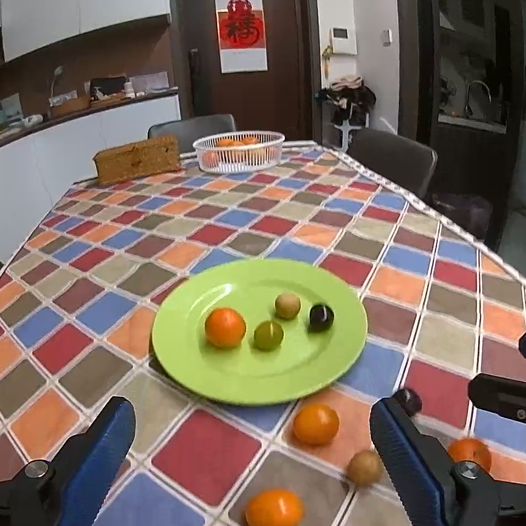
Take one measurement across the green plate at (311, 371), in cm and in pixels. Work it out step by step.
Real span: about 21.6 cm
Opposite edges: (151, 332), (367, 332)
Span in the image = 367 - 151 = 216 px
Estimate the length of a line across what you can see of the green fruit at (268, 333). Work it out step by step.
Real span: about 3.2 cm
Opposite edges: (260, 350), (275, 321)
Span in the image = sqrt((275 - 260)^2 + (350 - 321)^2) = 33 px
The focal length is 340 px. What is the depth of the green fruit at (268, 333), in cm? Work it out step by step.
Distance from the camera = focal length * real span / span in the image = 340 * 3.2 / 33 = 33.0 cm
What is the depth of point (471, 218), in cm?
189.1
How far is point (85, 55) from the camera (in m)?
1.48
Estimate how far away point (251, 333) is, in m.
0.35
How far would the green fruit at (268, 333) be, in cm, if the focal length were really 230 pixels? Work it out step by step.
Distance from the camera = focal length * real span / span in the image = 230 * 3.2 / 33 = 22.3 cm
